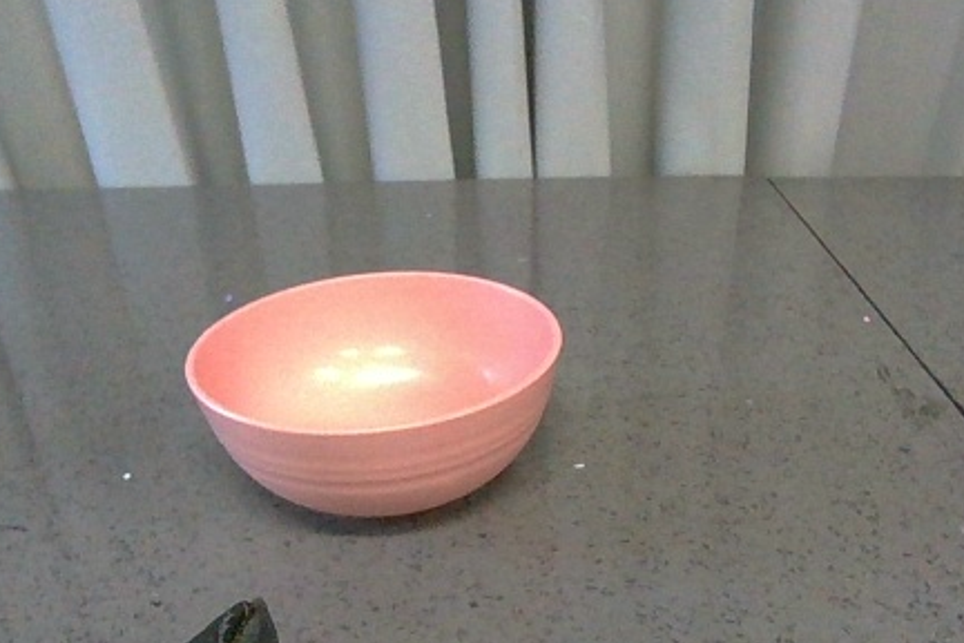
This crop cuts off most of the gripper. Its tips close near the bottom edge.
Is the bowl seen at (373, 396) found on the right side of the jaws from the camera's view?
No.
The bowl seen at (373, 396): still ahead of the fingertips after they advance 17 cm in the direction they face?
Yes.
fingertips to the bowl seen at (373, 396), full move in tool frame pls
7.8 cm left / 11.2 cm down / 25.8 cm forward.
